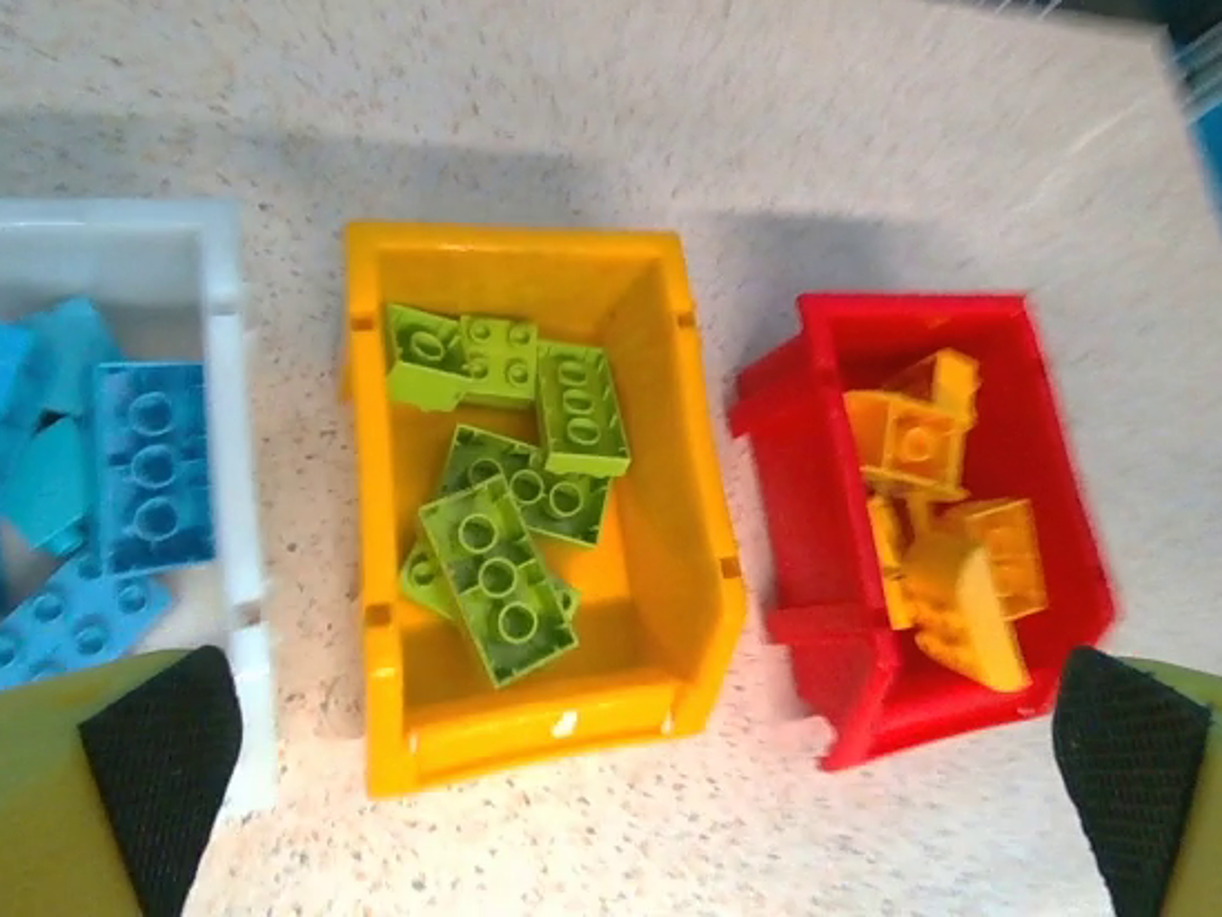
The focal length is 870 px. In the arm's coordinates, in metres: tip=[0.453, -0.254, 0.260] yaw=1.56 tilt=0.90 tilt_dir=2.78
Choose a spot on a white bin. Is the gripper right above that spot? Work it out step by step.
White bin: pixel (230, 406)
Where the gripper would land: (403, 697)
Error right in the image ≈ -0.058 m
Error up in the image ≈ 0.076 m
Image right, in the arm's axes = (cos(yaw), sin(yaw)) = (cos(1.56), sin(1.56)) = (0.011, 1.000)
Image up, in the arm's axes = (-sin(yaw), cos(yaw)) = (-1.000, 0.011)
Move = error right × image right + error up × image up = -0.058 × (0.011, 1.000) + 0.076 × (-1.000, 0.011) = (-0.077, -0.057) m
Goal = tip + move = (0.453, -0.254) + (-0.077, -0.057) = (0.376, -0.311) m
Length of the move = √((-0.077)² + (-0.057)²) = 0.096 m
Lined up (within 0.02 m)? 0.096 ≥ 0.02, so no
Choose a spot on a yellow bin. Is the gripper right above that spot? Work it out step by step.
Yellow bin: pixel (524, 728)
Where the gripper would land: (403, 697)
Error right in the image ≈ 0.044 m
Error up in the image ≈ -0.010 m
Image right, in the arm's axes = (cos(yaw), sin(yaw)) = (cos(1.56), sin(1.56)) = (0.011, 1.000)
Image up, in the arm's axes = (-sin(yaw), cos(yaw)) = (-1.000, 0.011)
Move = error right × image right + error up × image up = 0.044 × (0.011, 1.000) + (-0.010) × (-1.000, 0.011) = (0.010, 0.044) m
Goal = tip + move = (0.453, -0.254) + (0.010, 0.044) = (0.463, -0.210) m
Length of the move = √(0.010² + 0.044²) = 0.045 m
Lined up (within 0.02 m)? 0.045 ≥ 0.02, so no
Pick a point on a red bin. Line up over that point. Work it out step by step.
Red bin: pixel (902, 706)
Where the gripper would land: (403, 697)
Error right in the image ≈ 0.191 m
Error up in the image ≈ -0.001 m
Image right, in the arm's axes = (cos(yaw), sin(yaw)) = (cos(1.56), sin(1.56)) = (0.011, 1.000)
Image up, in the arm's axes = (-sin(yaw), cos(yaw)) = (-1.000, 0.011)
Move = error right × image right + error up × image up = 0.191 × (0.011, 1.000) + (-0.001) × (-1.000, 0.011) = (0.003, 0.191) m
Goal = tip + move = (0.453, -0.254) + (0.003, 0.191) = (0.456, -0.063) m
Length of the move = √(0.003² + 0.191²) = 0.191 m
Lined up already (within 0.02 m)? 0.191 ≥ 0.02, so no
